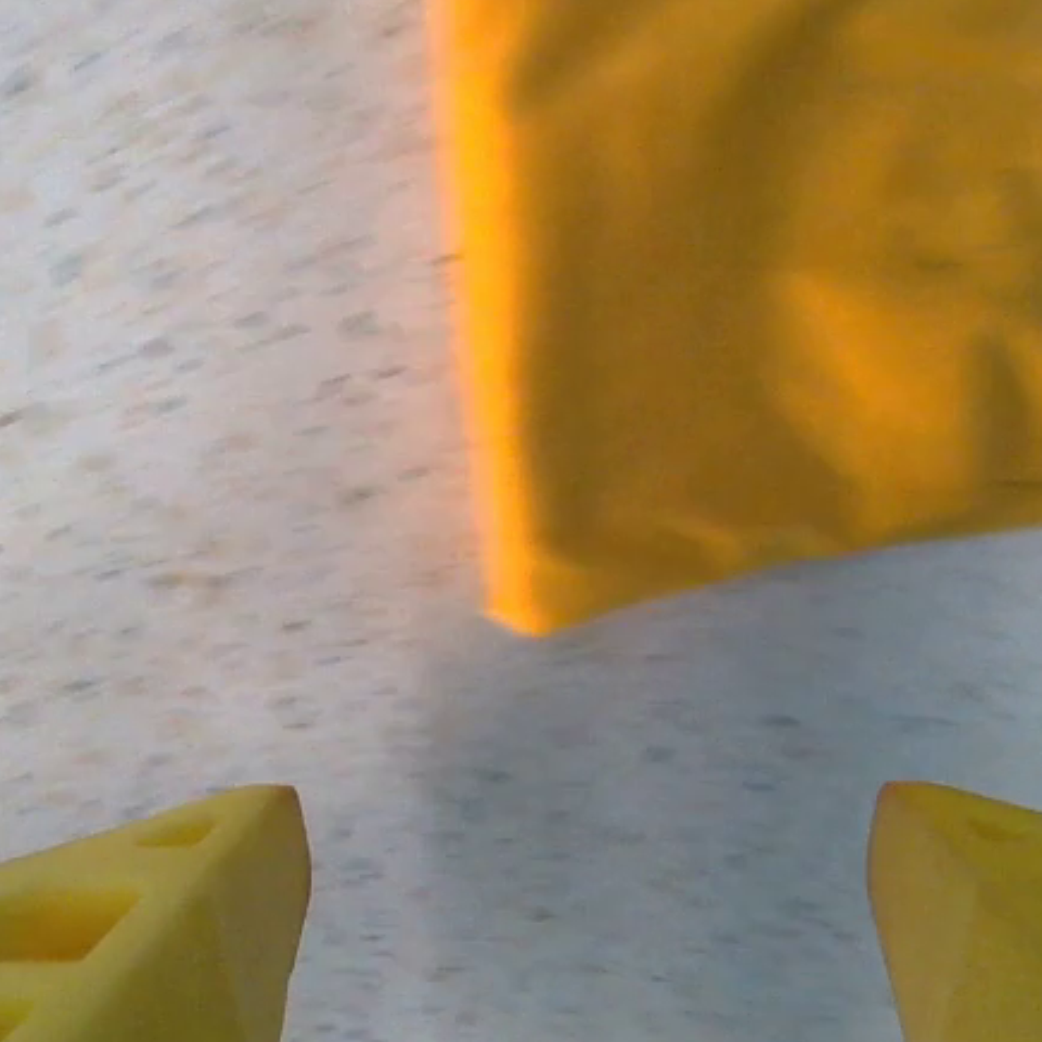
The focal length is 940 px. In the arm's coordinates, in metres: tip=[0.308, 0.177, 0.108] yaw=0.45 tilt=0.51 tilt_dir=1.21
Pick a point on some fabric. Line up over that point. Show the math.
Fabric: at (901, 221)
Where the gripper would land: (400, 615)
Gap right in the picture ≈ 0.109 m
Gap up in the picture ≈ 0.078 m
Picture right, in the arm's axes = (cos(yaw), sin(yaw)) = (cos(0.45), sin(0.45)) = (0.900, 0.435)
Picture up, in the arm's axes = (-sin(yaw), cos(yaw)) = (-0.435, 0.900)
Move = gap right × picture right + gap up × picture up = 0.109 × (0.900, 0.435) + 0.078 × (-0.435, 0.900) = (0.064, 0.118) m
Goal = tip + move = (0.308, 0.177) + (0.064, 0.118) = (0.372, 0.295) m
Length of the move = √(0.064² + 0.118²) = 0.134 m
Already lined up (within 0.02 m)? 0.134 ≥ 0.02, so no
